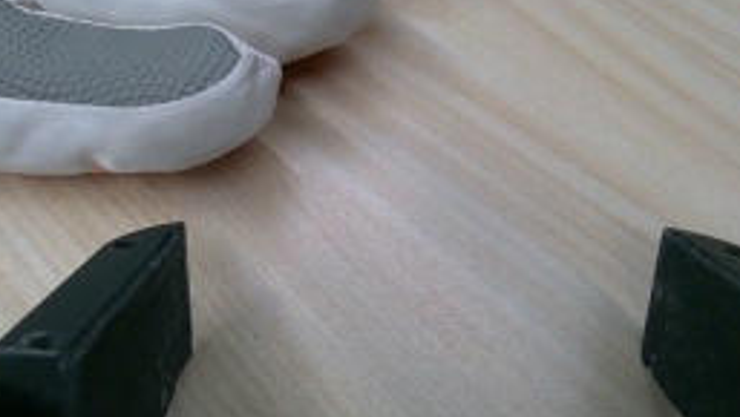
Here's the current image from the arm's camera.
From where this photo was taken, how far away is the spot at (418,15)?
Approximately 0.145 m.

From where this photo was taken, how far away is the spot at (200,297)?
Approximately 0.109 m.

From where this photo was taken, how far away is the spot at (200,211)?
Approximately 0.118 m.

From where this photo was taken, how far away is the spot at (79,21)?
Approximately 0.109 m.

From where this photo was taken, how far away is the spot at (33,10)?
Approximately 0.111 m.

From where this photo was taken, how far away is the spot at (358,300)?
Approximately 0.110 m.

